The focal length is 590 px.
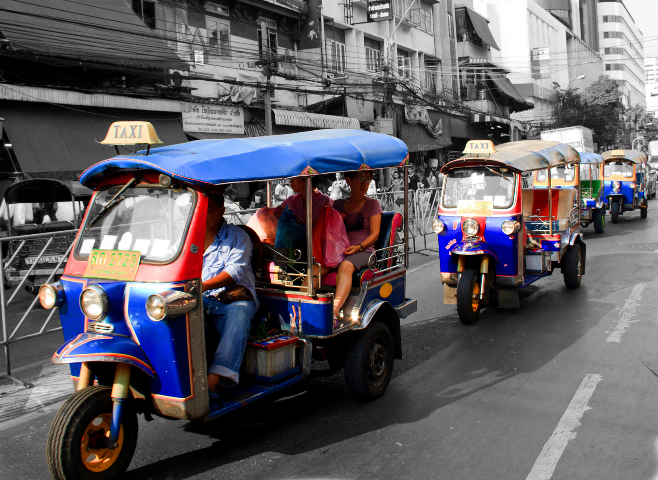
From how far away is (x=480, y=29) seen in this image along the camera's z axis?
38.8 meters

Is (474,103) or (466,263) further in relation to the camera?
(474,103)

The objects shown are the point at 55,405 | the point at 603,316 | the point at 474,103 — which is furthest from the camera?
the point at 474,103

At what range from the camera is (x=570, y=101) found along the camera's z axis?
1891 inches

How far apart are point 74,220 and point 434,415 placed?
8614 mm

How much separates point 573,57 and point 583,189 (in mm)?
58678

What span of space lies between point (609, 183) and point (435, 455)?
1711 centimetres

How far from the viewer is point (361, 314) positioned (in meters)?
4.89

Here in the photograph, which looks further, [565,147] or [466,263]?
[565,147]

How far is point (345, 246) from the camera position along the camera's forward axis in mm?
5082

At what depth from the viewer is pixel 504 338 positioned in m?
6.64

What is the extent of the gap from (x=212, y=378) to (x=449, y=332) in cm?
386

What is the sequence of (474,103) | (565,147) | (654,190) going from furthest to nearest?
(474,103) > (654,190) > (565,147)

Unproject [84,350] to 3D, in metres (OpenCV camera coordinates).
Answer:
(-1.41, 0.63, 3.39)

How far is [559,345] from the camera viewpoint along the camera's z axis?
6.29 meters

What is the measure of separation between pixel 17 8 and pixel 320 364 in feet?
40.5

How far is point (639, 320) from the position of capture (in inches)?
282

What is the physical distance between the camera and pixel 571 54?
67438 millimetres

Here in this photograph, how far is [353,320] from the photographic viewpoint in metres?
4.81

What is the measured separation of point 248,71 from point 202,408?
60.6 feet

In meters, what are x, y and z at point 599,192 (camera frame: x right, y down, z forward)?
(7.42, -1.31, 16.09)

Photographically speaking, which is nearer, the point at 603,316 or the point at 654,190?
the point at 603,316

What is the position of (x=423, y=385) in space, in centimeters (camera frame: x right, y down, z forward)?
(85, 130, 524)
